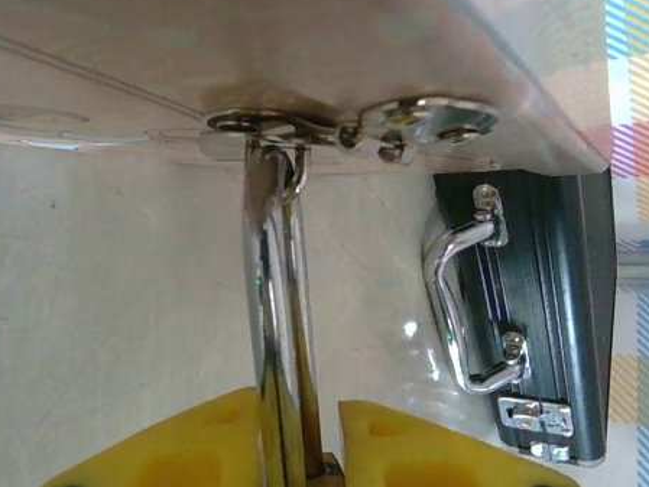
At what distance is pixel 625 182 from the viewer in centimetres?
67.4

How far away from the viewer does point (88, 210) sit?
112mm

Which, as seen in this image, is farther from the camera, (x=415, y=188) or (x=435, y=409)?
(x=435, y=409)

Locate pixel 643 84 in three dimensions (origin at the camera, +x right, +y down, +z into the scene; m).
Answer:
(0.312, -0.155, 0.555)

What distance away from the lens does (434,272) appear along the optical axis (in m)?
0.271

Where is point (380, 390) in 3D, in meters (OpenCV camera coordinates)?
(0.023, 0.060, 0.236)

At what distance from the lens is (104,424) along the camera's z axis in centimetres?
11.6

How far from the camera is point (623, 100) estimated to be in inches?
22.72

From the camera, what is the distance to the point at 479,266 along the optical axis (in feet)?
0.997

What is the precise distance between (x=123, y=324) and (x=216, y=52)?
80 mm

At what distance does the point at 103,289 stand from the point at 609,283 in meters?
0.383

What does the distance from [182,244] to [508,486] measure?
0.092 metres

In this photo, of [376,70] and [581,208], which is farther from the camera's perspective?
[581,208]

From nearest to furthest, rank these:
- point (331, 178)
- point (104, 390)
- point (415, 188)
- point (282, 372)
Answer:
1. point (282, 372)
2. point (104, 390)
3. point (331, 178)
4. point (415, 188)

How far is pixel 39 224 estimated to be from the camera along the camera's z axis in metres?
0.103

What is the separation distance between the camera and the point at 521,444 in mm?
377

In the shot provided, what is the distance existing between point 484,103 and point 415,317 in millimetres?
196

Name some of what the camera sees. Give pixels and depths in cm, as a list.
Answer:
- silver handle (443,291): 27.5 cm
